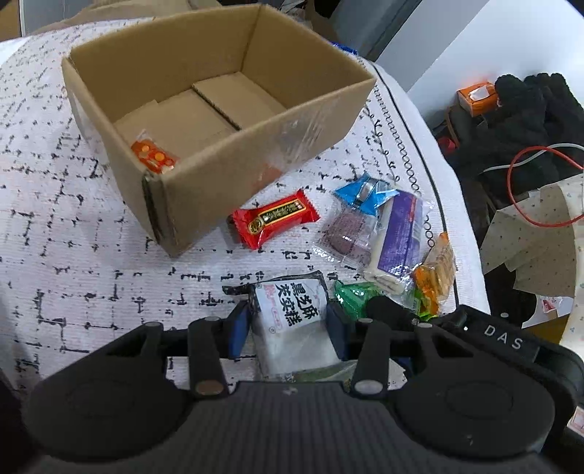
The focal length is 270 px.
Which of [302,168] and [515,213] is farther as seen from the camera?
[515,213]

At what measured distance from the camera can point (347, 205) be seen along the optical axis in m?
0.237

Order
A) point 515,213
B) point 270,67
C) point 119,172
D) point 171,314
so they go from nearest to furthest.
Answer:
point 119,172 < point 171,314 < point 270,67 < point 515,213

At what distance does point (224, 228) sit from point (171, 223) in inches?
3.11

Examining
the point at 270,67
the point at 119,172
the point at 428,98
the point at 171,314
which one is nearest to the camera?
the point at 119,172

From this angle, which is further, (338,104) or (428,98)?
(428,98)

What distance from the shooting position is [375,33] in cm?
94.4

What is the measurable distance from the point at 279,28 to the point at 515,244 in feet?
2.259

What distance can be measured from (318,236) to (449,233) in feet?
0.612

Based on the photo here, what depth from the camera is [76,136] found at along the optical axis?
6.98 inches

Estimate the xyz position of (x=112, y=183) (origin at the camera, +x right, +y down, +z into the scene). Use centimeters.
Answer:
(-14.3, -4.8, 18.2)

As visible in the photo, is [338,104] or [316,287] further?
[338,104]

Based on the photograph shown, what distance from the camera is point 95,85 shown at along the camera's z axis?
0.145 m

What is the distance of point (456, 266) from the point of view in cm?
27.3

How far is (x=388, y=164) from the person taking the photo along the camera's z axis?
30.7 centimetres

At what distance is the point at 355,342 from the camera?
0.097 meters

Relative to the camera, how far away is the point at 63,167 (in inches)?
6.47

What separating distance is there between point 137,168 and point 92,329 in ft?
0.405

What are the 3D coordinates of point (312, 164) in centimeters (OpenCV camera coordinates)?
(2.3, -7.6, 25.6)

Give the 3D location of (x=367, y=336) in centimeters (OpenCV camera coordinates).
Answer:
(2.6, 3.2, 8.6)

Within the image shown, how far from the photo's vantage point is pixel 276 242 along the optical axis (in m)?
0.211

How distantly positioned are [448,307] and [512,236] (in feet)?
1.521

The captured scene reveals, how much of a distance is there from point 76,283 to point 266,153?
0.516 feet
